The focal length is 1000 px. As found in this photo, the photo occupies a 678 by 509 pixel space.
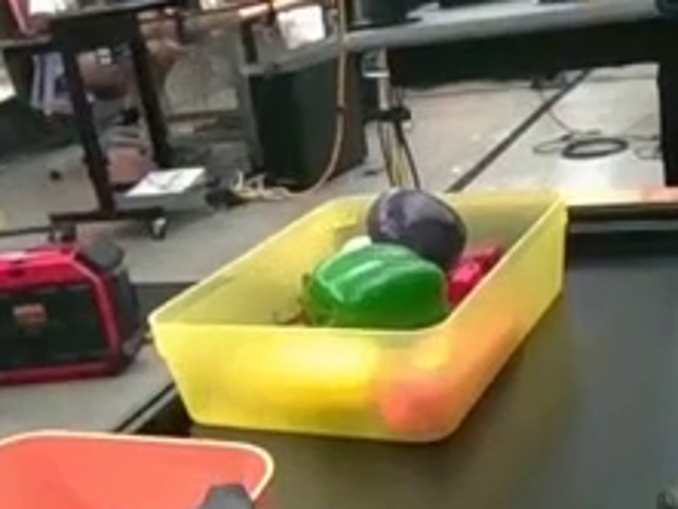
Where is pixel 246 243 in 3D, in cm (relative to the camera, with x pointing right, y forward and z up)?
(-37.0, 407.3, 3.6)

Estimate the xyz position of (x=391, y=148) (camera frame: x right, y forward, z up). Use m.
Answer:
(0.068, 1.293, 0.133)

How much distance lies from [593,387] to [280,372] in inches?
6.74

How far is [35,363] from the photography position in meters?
3.015

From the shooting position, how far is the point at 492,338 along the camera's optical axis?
1.827ft

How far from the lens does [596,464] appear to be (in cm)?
46.3

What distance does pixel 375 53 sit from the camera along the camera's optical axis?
45.84 inches

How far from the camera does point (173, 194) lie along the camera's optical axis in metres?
4.521

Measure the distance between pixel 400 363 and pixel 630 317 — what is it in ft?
0.641

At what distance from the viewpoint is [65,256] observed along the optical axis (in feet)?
9.551

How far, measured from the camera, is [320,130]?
4640mm

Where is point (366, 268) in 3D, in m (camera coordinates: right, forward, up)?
(0.016, 0.582, -0.009)

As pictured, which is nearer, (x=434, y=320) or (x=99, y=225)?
(x=434, y=320)

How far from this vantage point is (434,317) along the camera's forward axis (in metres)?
0.588

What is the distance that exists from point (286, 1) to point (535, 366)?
4.726m

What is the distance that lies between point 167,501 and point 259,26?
503.8 centimetres

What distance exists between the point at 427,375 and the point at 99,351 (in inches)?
102.13

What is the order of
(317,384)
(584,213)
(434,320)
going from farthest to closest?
1. (584,213)
2. (434,320)
3. (317,384)

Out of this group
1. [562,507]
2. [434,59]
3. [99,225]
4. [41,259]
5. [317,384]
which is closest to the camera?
[562,507]

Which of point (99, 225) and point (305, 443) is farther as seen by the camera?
point (99, 225)

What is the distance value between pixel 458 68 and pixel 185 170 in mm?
3902

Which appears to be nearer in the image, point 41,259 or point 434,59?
point 434,59

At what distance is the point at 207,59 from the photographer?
5.310 metres
